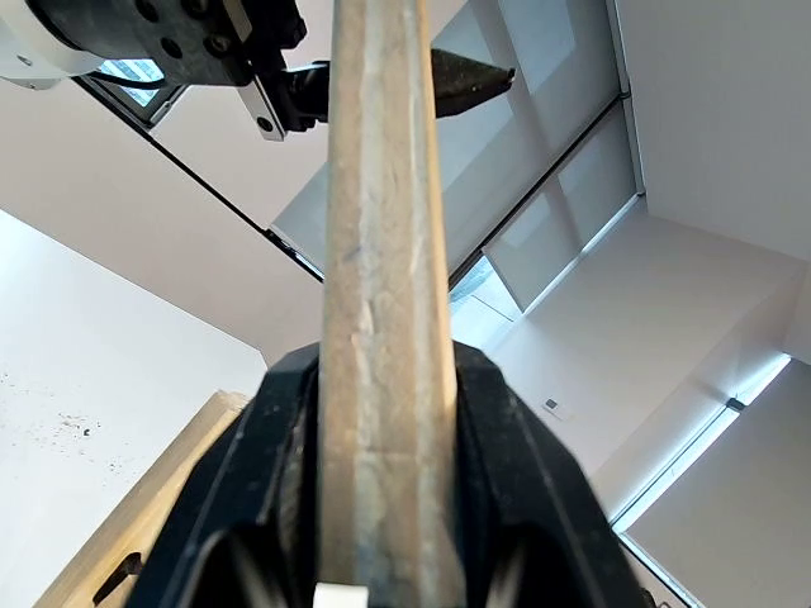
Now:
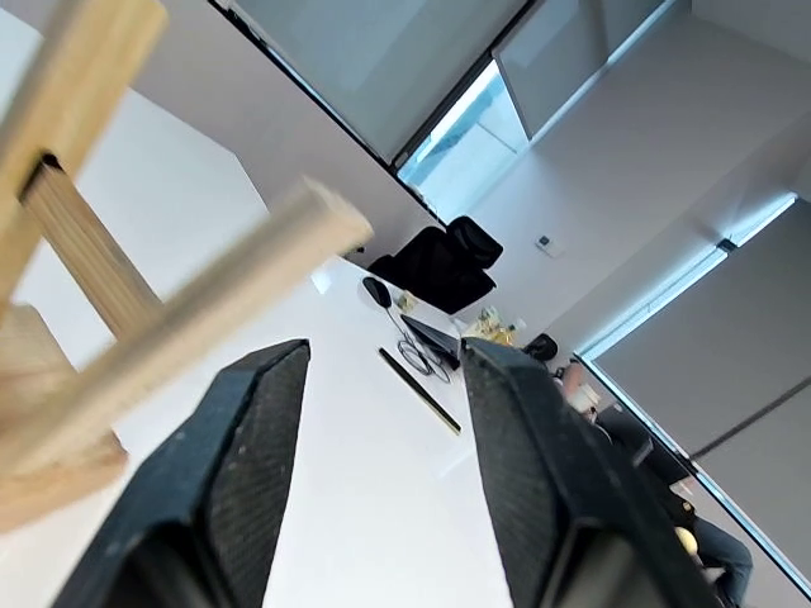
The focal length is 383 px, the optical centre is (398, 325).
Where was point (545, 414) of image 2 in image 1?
on the gripper
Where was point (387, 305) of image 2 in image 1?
hidden
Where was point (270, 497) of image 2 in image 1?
on the gripper
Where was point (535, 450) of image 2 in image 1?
on the gripper
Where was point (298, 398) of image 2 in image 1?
on the gripper
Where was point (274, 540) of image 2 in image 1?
on the gripper
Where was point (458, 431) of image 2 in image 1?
out of view
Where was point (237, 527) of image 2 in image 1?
on the gripper
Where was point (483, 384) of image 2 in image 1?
on the gripper
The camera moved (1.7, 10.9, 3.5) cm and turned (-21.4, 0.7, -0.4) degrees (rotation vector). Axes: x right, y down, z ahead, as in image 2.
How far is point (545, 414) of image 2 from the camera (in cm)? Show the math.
Match in image 1: it moves with the camera, so can't triangulate
Estimated depth ≈ 6.5 cm
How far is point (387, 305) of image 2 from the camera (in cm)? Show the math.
Match in image 1: hidden, so can't triangulate
Estimated depth ≈ 84.2 cm
